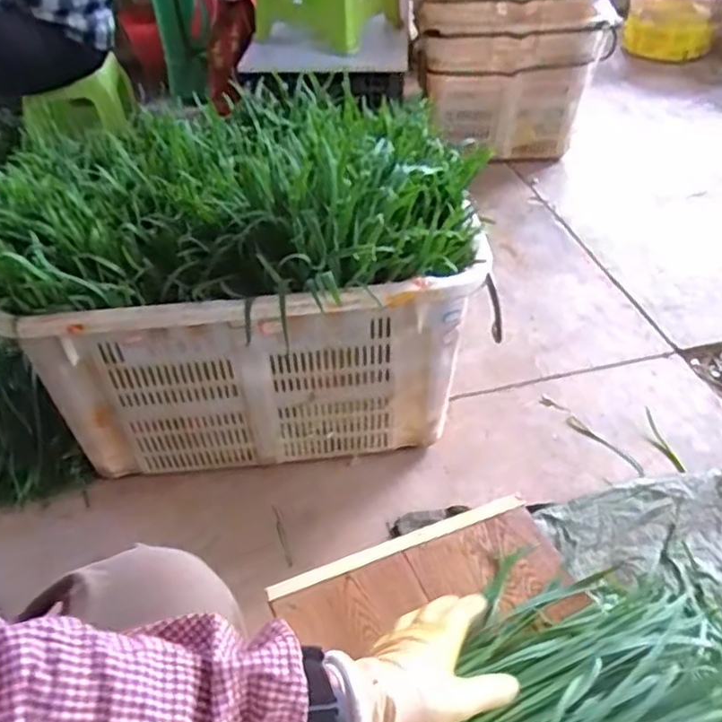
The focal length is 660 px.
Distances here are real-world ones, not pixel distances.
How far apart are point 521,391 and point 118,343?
71.7 centimetres

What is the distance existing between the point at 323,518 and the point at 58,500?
438 mm

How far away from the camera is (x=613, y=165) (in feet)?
5.936

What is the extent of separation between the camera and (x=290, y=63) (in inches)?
67.32

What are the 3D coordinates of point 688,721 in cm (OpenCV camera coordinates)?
(27.8, 30.6, 54.2)

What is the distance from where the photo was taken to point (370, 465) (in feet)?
3.585

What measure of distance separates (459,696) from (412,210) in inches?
25.44

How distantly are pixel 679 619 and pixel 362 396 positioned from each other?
50.6 cm

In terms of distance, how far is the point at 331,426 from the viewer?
40.18 inches

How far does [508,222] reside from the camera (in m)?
1.617

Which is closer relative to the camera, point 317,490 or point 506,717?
point 506,717

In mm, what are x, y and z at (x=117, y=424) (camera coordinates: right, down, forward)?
(-364, 96, 969)

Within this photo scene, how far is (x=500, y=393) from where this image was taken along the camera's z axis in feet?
4.016

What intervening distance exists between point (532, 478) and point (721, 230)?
902 mm

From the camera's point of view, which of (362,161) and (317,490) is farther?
(317,490)

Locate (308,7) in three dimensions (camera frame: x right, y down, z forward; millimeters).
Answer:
(-132, -874, 1740)

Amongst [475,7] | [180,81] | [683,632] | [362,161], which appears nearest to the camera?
[683,632]

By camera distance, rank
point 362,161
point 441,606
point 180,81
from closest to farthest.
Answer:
point 441,606 → point 362,161 → point 180,81

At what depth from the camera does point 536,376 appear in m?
1.256

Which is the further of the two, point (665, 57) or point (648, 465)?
point (665, 57)

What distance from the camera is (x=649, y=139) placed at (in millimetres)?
1894

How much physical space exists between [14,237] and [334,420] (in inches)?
19.72

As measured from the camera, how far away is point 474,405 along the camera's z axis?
120.5 centimetres
